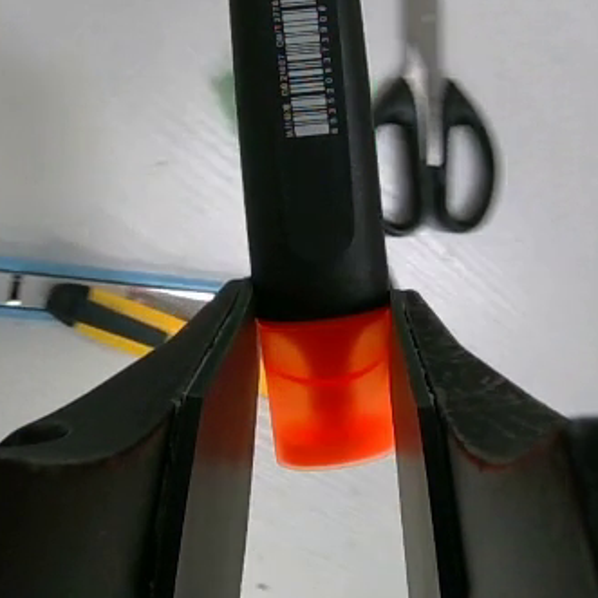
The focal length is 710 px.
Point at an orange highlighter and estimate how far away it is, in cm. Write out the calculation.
Location: (295, 0)
Opposite edges: (244, 203), (378, 189)
Size in the image = sqrt((378 - 244)^2 + (203 - 189)^2) = 135 px
Physical size: about 2.6 cm
Depth = focal length * physical size / size in the image = 710 * 2.6 / 135 = 13.7 cm
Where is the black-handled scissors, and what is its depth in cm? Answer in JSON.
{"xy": [423, 103], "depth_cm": 27.8}
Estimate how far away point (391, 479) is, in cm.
28.7
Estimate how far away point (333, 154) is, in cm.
13.1
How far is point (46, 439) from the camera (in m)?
0.070
